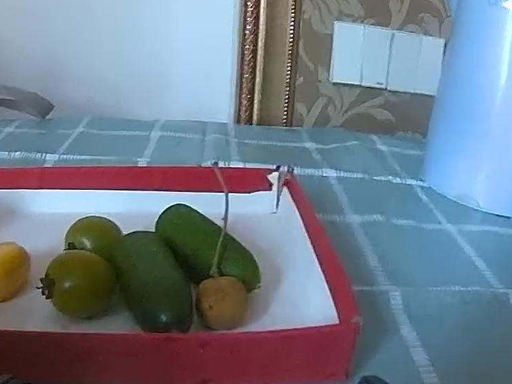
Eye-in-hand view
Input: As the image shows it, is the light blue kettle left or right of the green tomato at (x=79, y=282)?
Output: right
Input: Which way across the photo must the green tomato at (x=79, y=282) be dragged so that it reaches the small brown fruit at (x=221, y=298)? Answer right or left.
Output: right
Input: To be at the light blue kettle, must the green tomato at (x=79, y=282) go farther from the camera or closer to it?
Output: farther
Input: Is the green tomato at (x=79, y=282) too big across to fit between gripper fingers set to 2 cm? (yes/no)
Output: yes
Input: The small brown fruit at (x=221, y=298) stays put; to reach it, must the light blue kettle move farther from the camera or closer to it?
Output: closer
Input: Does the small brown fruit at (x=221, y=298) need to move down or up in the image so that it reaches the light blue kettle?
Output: up
